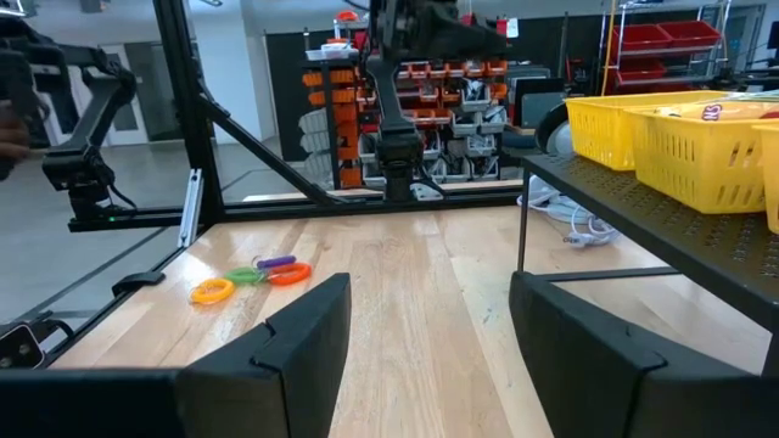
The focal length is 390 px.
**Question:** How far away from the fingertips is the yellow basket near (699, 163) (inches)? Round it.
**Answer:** about 9 inches

